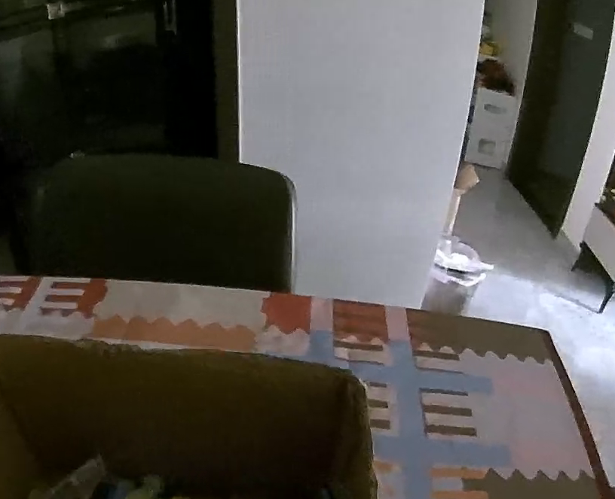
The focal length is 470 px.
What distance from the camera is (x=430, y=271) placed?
1439mm

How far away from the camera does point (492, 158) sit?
3.29 meters

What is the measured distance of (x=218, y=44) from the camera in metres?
1.07

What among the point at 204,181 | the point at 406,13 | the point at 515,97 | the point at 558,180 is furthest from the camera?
the point at 515,97

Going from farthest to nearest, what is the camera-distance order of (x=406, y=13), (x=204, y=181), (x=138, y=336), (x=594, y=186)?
(x=594, y=186)
(x=406, y=13)
(x=204, y=181)
(x=138, y=336)

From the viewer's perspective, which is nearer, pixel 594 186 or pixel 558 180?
pixel 594 186

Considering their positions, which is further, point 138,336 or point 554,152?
point 554,152

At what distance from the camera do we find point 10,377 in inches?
9.43

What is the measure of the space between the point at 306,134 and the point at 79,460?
1.06m

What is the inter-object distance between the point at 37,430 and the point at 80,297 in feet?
0.82

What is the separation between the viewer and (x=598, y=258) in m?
1.99

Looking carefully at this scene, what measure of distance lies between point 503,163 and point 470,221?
1137 millimetres

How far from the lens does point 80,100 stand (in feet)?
4.09

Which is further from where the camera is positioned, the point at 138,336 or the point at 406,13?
the point at 406,13

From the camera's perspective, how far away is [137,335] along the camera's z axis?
450 millimetres

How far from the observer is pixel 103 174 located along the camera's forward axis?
58.2cm

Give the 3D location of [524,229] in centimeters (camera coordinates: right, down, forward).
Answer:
(127.5, -18.5, 254.4)

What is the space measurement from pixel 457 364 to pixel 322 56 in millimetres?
888

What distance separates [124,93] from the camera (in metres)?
1.24

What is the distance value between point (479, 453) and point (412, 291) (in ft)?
3.69

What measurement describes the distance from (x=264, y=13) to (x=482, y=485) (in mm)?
1073

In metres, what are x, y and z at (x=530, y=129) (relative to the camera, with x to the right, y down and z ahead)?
(1.592, -0.928, 2.982)

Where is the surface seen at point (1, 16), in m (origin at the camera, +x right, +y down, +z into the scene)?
(-0.845, -0.788, 1.067)
